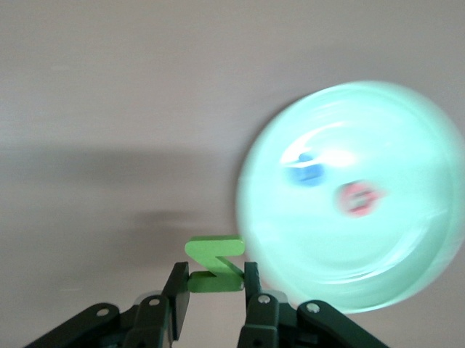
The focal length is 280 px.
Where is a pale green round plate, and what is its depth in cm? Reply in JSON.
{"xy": [351, 193], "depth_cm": 25.4}
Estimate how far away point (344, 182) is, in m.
0.254
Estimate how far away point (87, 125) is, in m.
0.237
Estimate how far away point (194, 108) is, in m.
0.244
